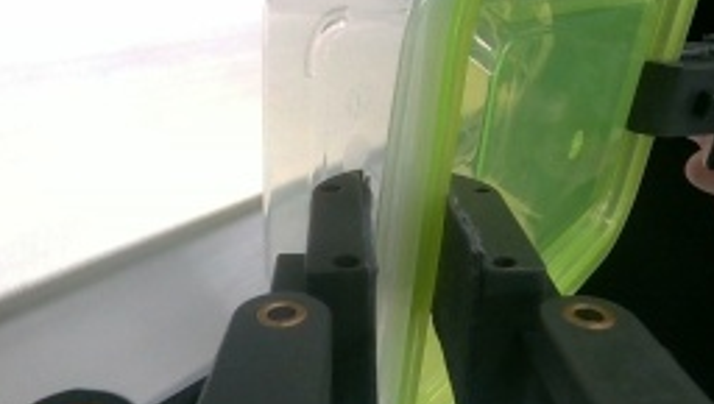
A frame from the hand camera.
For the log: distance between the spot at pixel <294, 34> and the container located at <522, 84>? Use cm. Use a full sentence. The 3D distance between the spot at pixel <294, 34> and the container located at <522, 84> comes to 7.9 cm.
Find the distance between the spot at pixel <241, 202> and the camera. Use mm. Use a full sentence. In camera coordinates, the spot at pixel <241, 202> has a depth of 459 mm.
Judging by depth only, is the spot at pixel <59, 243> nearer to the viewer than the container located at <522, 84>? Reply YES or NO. NO.
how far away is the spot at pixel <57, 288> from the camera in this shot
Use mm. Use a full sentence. The camera sees the spot at pixel <57, 288> at a depth of 344 mm.
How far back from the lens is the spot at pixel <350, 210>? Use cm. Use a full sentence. Relative to the camera, the spot at pixel <350, 210> sits at a depth of 10.0 cm.
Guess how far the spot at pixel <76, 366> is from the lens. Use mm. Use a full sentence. Seen from the camera, the spot at pixel <76, 366> lies at a depth of 322 mm.
